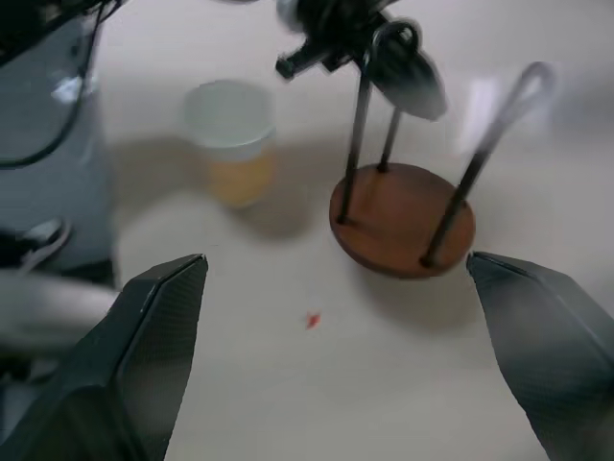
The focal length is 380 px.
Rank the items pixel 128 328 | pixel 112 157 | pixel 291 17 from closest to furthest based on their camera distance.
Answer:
pixel 128 328 < pixel 291 17 < pixel 112 157

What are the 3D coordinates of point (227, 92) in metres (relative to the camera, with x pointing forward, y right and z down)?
(0.286, -0.056, -0.104)

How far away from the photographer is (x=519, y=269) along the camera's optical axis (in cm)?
8.2

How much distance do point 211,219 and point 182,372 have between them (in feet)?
0.835

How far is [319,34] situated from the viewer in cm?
24.5

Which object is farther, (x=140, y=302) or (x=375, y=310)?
(x=375, y=310)

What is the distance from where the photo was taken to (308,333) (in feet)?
0.913

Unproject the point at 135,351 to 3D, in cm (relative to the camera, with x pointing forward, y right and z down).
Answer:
(6.2, -2.7, 2.0)

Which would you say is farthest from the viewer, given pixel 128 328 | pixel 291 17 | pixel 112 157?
pixel 112 157

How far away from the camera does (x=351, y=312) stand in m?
0.288

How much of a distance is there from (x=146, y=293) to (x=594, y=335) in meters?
0.079

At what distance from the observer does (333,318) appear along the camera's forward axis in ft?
0.936

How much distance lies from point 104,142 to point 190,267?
0.339m

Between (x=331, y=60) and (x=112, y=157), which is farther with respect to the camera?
(x=112, y=157)

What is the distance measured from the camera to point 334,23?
23.8 cm

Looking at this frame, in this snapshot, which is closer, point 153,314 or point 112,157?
point 153,314

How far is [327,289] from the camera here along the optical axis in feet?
0.971

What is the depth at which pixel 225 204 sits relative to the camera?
0.330m

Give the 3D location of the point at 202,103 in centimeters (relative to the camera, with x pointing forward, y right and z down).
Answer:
(28.3, -7.4, -9.5)

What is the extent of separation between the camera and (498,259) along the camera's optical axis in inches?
3.58

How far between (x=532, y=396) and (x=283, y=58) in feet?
0.817

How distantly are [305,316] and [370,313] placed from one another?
0.050 metres

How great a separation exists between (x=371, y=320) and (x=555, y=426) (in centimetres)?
21.9
